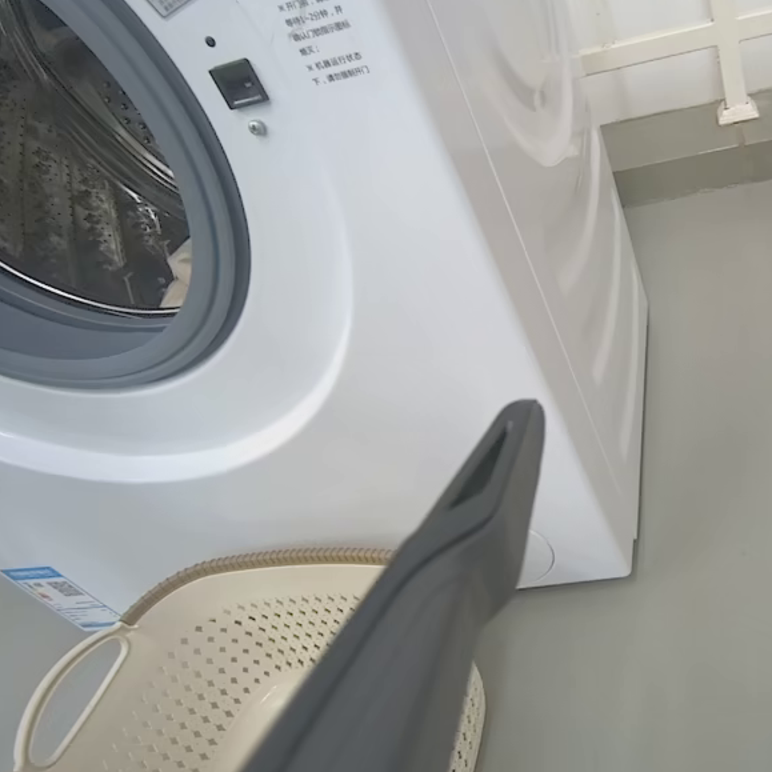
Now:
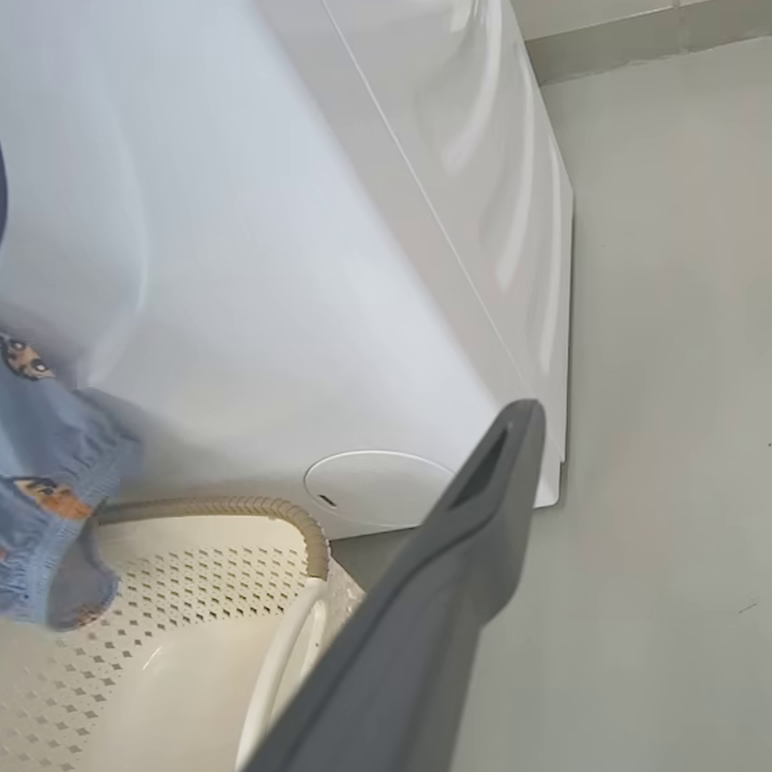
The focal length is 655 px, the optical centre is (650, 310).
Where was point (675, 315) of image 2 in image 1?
[736, 415]
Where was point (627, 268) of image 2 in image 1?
[694, 372]
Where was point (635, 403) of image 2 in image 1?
[699, 492]
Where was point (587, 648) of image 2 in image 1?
[652, 710]
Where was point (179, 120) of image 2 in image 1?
[390, 256]
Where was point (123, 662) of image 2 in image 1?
[242, 697]
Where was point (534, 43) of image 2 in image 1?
[620, 174]
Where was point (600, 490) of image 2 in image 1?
[667, 569]
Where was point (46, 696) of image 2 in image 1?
[180, 721]
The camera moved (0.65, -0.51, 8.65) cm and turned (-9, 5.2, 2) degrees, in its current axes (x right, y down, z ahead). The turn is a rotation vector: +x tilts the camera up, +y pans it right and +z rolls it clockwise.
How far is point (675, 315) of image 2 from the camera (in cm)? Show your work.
In image 1: (736, 415)
Lens distortion: small
With the camera's turn undone = (736, 415) rotated by (9, -5.2, -2) degrees = (677, 309)
Disparity in y = 309 − 315 = -6 px, too small to triangulate
Depth by eye ≈ 60.9 cm
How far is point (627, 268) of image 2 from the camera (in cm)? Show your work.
In image 1: (694, 372)
Lens distortion: small
With the camera's turn undone = (694, 372) rotated by (9, -5.2, -2) degrees = (635, 268)
Disparity in x = 635 − 627 = 8 px, too small to triangulate
Depth by eye ≈ 66.4 cm
